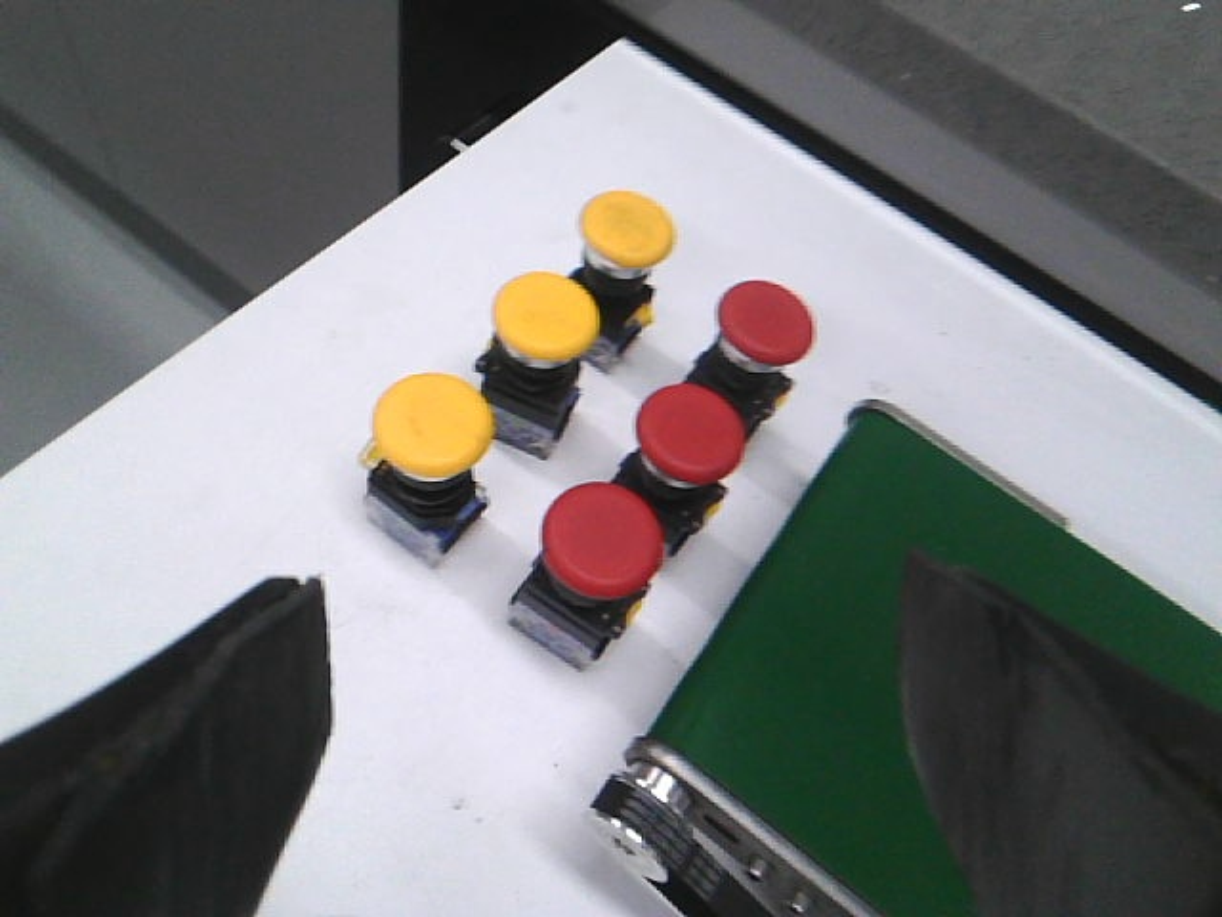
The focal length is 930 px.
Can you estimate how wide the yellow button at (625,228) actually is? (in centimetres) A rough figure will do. 4 cm
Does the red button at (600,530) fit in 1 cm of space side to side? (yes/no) No
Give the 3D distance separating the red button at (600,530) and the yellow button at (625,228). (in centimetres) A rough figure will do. 13 cm
